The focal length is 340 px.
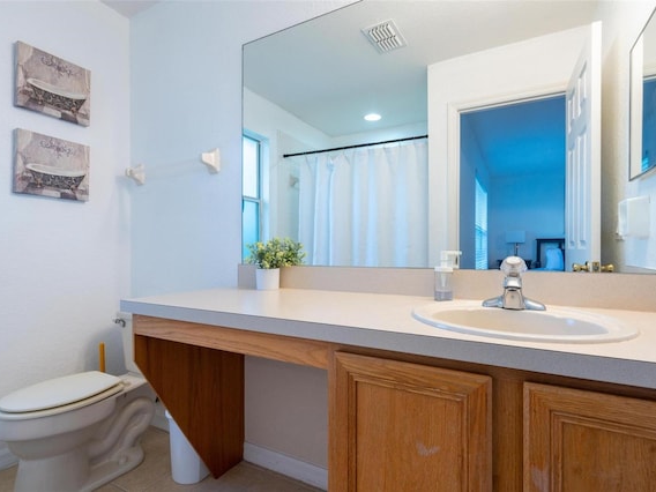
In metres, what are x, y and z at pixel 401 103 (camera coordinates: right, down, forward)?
(0.29, -0.56, 1.34)

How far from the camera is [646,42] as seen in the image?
3.08 ft

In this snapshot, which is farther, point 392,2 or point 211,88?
point 211,88

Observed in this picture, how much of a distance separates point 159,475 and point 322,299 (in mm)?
1170

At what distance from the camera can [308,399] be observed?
1.50m

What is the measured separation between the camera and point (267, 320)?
929 mm

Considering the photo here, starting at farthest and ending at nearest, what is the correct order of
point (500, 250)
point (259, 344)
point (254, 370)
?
point (254, 370)
point (500, 250)
point (259, 344)

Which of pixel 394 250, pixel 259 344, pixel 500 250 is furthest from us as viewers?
pixel 394 250

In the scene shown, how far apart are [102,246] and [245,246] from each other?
982mm

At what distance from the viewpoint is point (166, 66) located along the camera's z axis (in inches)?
78.6

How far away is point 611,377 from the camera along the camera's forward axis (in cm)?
54

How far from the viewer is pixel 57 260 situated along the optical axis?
1859 millimetres

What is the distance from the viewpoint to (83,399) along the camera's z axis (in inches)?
54.4

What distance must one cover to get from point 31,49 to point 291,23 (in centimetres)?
128

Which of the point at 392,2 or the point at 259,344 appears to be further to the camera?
the point at 392,2

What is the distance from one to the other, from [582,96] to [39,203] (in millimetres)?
2377

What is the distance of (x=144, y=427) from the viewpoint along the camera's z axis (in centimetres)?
177

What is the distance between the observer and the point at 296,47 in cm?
159

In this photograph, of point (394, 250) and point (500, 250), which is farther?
point (394, 250)

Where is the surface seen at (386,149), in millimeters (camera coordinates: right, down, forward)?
(237, -388, 1380)

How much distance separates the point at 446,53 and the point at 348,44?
1.43 feet

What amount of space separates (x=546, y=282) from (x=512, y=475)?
64 cm

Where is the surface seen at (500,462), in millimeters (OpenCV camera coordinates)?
(339, 425, 663)
